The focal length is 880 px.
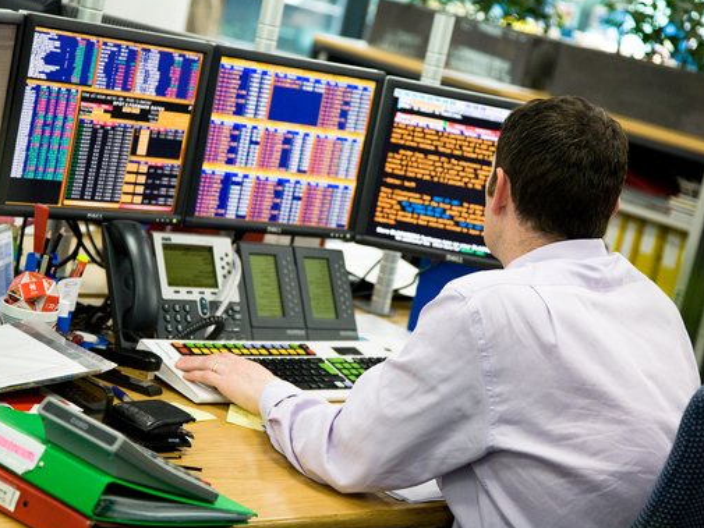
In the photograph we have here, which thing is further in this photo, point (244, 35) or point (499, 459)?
point (244, 35)

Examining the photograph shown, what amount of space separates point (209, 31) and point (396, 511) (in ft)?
11.2

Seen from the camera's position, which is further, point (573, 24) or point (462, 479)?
point (573, 24)

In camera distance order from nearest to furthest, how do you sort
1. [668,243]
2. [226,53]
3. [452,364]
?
1. [452,364]
2. [226,53]
3. [668,243]

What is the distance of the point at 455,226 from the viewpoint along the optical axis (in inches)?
81.8

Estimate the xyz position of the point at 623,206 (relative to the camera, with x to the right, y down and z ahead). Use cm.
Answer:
(101, -21, 330)

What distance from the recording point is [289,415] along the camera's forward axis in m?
1.32

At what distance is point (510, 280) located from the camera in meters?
1.20

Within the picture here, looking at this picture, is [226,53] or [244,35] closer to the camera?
[226,53]

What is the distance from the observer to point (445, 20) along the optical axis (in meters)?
2.27

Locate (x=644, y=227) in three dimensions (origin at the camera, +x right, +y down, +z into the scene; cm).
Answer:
(109, -13, 329)

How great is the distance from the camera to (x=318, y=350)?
5.73 feet

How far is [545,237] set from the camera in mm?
1325

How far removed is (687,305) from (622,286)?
6.64 ft

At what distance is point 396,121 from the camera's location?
78.8 inches

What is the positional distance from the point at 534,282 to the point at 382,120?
2.86 ft

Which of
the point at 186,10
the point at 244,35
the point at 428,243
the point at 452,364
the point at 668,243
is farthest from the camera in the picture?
the point at 244,35

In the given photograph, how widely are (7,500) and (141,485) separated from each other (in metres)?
0.16

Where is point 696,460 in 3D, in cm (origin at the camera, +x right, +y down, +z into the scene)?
(41, 23, 104)

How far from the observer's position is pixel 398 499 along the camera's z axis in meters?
1.30

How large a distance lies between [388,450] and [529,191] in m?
0.44

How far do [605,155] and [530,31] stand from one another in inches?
128

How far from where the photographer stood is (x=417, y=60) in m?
4.39
